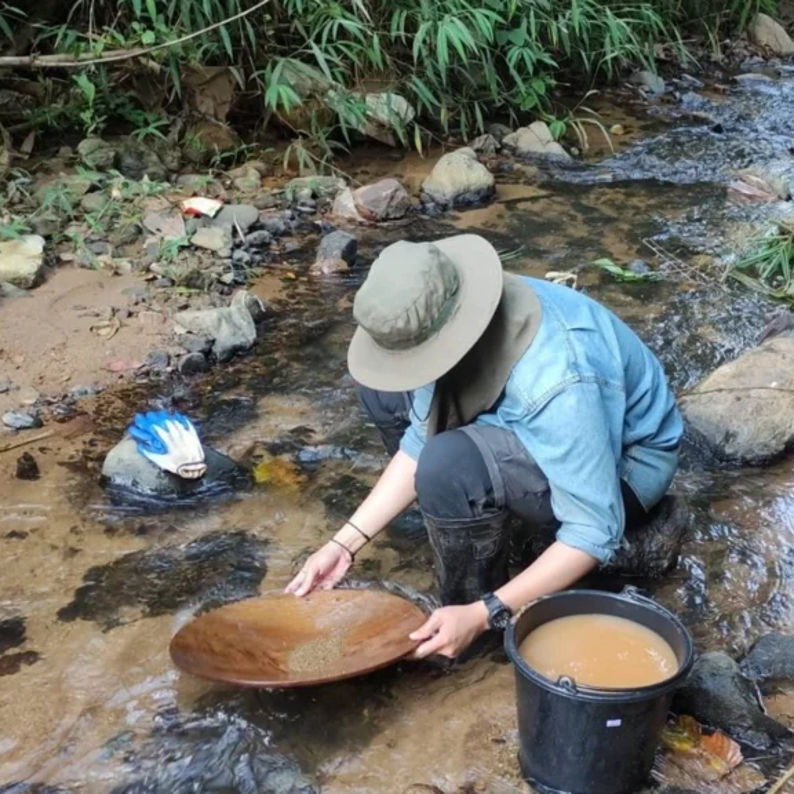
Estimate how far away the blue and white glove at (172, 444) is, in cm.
279.1
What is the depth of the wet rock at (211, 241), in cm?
432.8
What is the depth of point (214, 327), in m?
3.67
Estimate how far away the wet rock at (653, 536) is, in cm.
229.1
